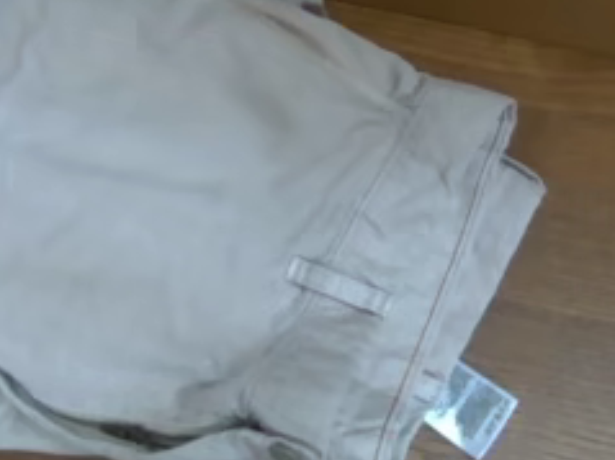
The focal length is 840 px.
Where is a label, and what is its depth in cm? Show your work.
Pixel: (472, 409)
Edge pixels: (451, 442), (491, 379)
Size in the image = sqrt((491 - 451)**2 + (442 - 379)**2) = 75 px
Actual size ~ 3.8 cm
Depth = focal length * actual size / size in the image = 840 * 3.8 / 75 = 42.6 cm
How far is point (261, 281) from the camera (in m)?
0.405
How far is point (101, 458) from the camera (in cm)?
41.6
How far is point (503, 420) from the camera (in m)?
0.428
